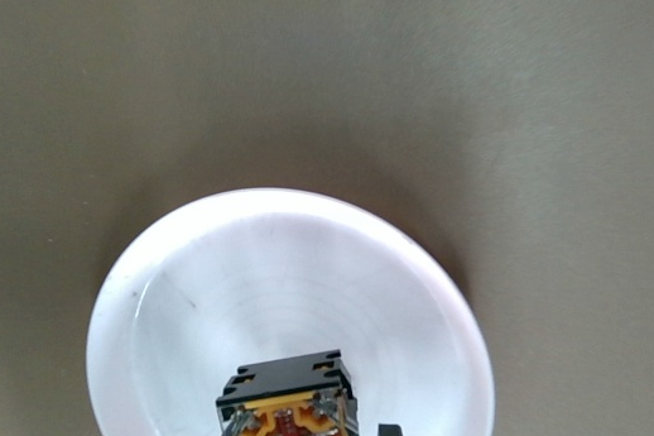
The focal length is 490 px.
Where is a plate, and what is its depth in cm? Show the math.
Pixel: (250, 276)
Edges: (87, 340), (482, 340)
Size in pixels = 482 − 87 = 395 px
Actual size ≈ 17.6 cm
Distance = focal length × actual size ÷ size in pixels = 490 × 17.6 ÷ 395 = 21.8 cm
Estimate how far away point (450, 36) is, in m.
0.185
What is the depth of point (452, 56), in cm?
18.6
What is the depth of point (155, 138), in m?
0.211
